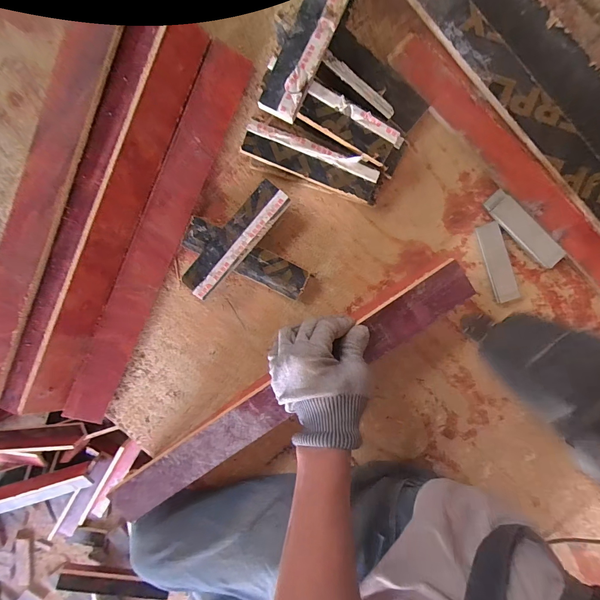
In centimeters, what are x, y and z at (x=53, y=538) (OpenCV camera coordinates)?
(-79.8, 77.4, 108.6)

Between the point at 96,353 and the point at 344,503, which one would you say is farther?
the point at 96,353

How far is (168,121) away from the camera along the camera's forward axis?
392mm

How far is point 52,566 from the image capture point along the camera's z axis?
3.671ft

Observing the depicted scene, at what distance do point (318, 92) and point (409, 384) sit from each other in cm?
37.9

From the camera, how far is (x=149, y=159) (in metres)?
0.39

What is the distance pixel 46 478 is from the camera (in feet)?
3.38

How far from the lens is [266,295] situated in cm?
44.2

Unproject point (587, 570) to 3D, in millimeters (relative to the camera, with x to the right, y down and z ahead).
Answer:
(419, 394, 488)

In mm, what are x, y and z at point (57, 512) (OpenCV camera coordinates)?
(-805, 705, 1113)

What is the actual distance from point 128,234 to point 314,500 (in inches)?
14.18

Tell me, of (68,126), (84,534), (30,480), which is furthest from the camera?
(84,534)

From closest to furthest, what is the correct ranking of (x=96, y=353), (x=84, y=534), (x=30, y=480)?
(x=96, y=353) → (x=30, y=480) → (x=84, y=534)

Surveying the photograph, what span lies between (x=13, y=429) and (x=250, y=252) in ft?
3.48

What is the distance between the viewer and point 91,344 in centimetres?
43.3

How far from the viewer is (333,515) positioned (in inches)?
11.48

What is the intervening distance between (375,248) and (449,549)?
0.33 metres

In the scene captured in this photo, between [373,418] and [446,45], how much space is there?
0.47 m

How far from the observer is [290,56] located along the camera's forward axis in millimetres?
350

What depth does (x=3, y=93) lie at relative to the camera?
41.3cm

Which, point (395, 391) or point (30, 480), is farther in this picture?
point (30, 480)

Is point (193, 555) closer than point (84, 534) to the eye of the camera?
Yes

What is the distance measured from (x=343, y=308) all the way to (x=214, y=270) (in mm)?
173
